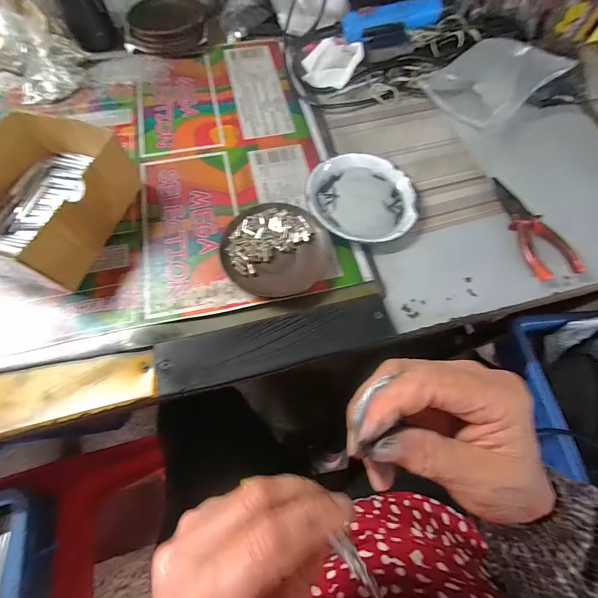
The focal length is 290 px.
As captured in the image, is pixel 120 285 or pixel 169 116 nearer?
pixel 120 285

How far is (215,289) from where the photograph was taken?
310mm

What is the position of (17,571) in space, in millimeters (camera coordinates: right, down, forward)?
(-273, 265, 286)

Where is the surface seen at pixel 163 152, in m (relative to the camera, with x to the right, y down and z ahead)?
(-0.178, -0.193, 0.387)

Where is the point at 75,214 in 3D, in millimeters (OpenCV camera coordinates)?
(-211, -80, 277)

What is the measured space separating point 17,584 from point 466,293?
532mm

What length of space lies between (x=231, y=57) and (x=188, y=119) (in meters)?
0.153

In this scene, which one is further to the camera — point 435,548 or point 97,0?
point 97,0

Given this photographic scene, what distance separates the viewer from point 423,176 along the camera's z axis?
1.285ft

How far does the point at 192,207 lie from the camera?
1.156 feet

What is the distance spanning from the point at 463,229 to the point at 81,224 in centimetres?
41.3

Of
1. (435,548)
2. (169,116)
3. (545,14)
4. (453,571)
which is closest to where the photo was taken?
(453,571)

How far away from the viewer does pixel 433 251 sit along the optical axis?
0.342 metres

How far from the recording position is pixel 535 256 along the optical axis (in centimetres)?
33.0

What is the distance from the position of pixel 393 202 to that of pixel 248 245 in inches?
7.41

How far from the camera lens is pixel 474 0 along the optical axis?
52.4cm

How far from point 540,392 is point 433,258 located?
0.226 m

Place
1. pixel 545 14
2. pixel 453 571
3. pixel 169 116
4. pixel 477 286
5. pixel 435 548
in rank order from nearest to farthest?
pixel 453 571 → pixel 435 548 → pixel 477 286 → pixel 169 116 → pixel 545 14

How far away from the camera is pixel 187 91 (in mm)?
435

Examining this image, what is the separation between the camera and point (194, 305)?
29.9 centimetres

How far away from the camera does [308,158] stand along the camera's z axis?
38.7 centimetres

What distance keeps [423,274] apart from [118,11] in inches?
24.78

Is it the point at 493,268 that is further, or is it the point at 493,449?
the point at 493,268
